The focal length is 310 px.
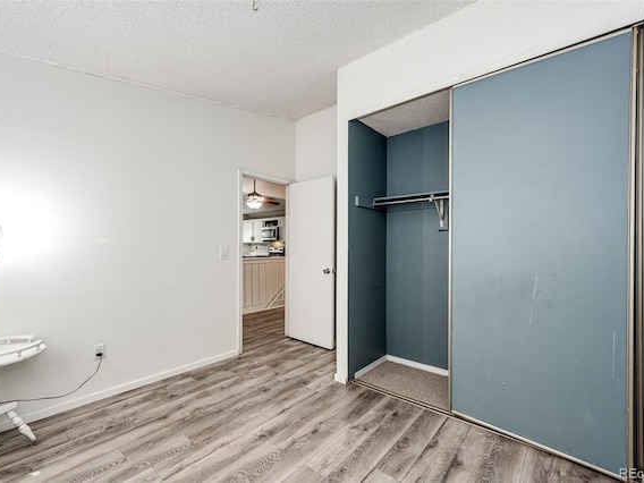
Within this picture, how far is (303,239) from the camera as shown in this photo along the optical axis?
3922 mm

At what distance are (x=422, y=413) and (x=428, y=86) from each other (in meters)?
2.41

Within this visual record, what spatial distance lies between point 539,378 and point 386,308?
1.57 meters

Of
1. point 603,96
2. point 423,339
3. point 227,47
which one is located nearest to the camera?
point 603,96

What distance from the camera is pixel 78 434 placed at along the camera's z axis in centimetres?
214

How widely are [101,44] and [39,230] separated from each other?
1.47 metres

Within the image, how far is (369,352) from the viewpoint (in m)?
3.01

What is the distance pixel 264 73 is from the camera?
9.34 ft

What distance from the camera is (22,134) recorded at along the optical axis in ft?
7.72

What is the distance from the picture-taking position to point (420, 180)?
9.89ft

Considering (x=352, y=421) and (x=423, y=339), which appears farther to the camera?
(x=423, y=339)

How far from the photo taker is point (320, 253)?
372cm

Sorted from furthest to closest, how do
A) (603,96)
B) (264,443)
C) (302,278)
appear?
1. (302,278)
2. (264,443)
3. (603,96)

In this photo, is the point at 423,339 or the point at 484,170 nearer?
the point at 484,170

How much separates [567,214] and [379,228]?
5.39ft

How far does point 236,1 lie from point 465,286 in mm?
2378

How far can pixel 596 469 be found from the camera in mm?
1616

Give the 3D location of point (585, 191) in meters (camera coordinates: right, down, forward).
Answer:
(1.45, -0.28, 1.65)

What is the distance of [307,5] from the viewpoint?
2.00 m

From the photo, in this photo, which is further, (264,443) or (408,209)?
(408,209)

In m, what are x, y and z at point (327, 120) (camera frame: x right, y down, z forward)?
(0.07, -1.48, 3.78)

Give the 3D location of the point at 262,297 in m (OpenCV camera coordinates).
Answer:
(-1.13, 1.08, 5.93)

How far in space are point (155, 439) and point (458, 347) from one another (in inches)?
83.1
